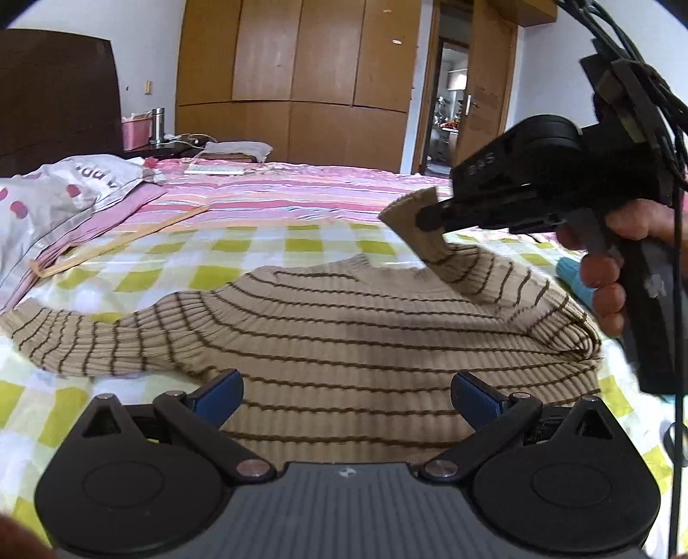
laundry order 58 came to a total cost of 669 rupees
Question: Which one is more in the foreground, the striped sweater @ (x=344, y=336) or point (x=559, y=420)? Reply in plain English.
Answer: Point (x=559, y=420), it seems.

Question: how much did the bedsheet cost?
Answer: can't tell from the photo

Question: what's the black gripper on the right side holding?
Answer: the end of a sleeve

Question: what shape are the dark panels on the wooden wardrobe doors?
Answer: rectangular

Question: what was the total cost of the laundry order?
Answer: the laundry order cost 669 rupees.

